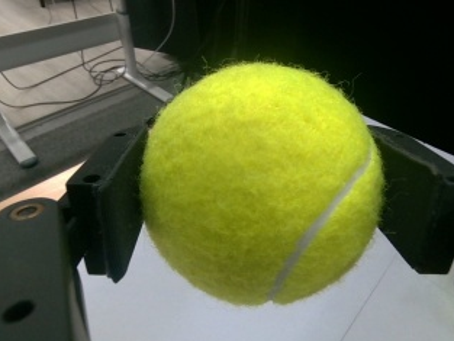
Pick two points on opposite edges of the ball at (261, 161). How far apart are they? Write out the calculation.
True size ≈ 5.2 cm
Edge pixels: (261, 63), (261, 302)
Apparent size = 302 − 63 = 239 px
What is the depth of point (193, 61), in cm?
189.7
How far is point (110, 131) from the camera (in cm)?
159.8
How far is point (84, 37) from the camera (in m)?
1.668
